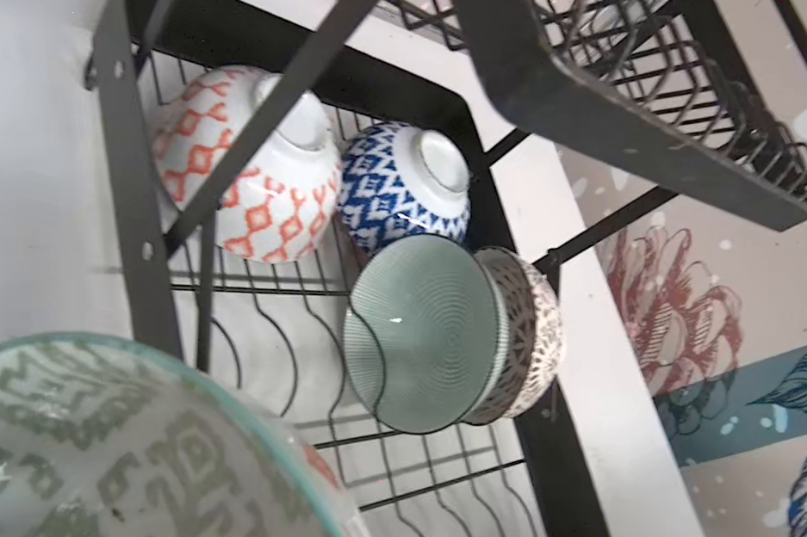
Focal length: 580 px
Q: Could you tell me whether the teal bowl near [426, 329] would fit into a gap 0.07 m wide?
A: no
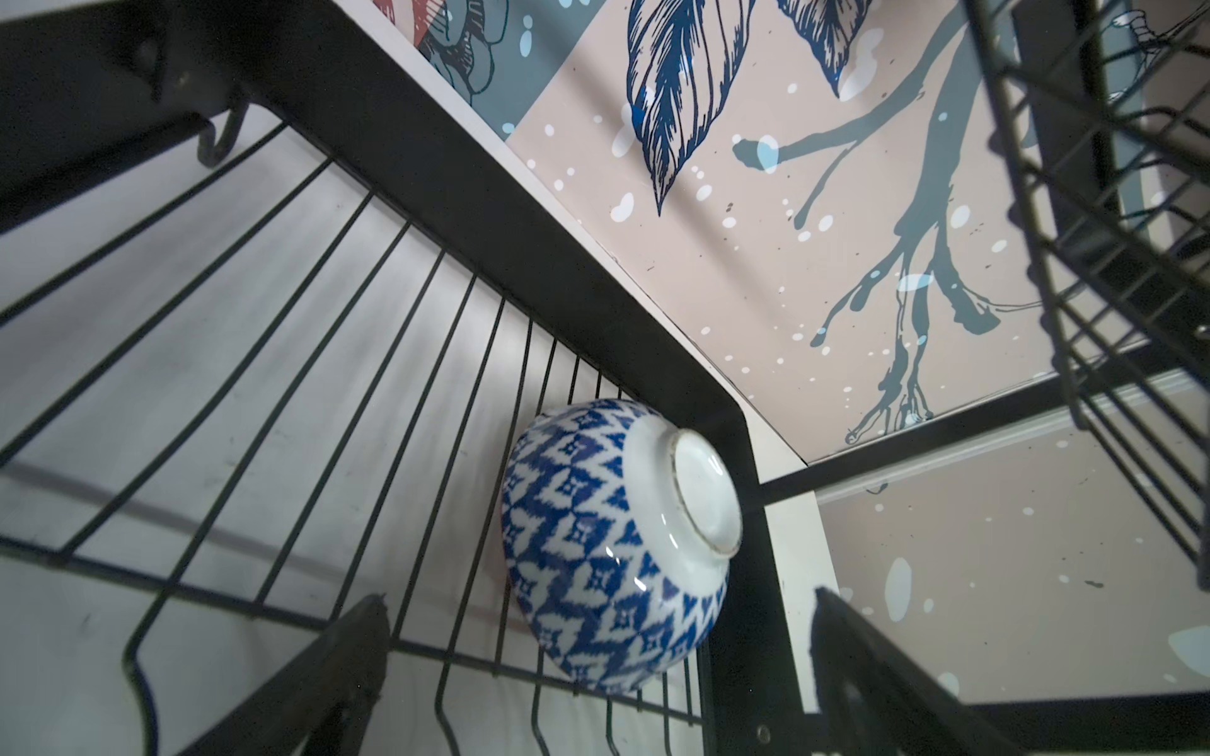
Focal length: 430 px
Q: Could you tell me whether the patterned bowl would fit into a gap 0.06 m wide?
A: no
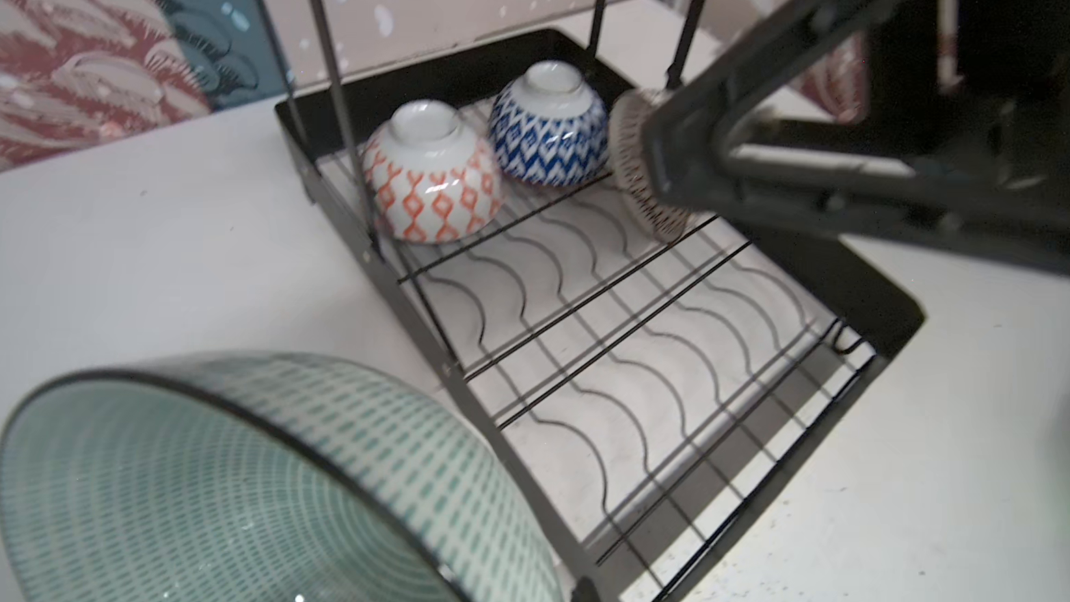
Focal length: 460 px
Q: Could you tell me whether the blue-and-white zigzag ceramic bowl near [550, 115] would fit into a gap 0.06 m wide?
A: no
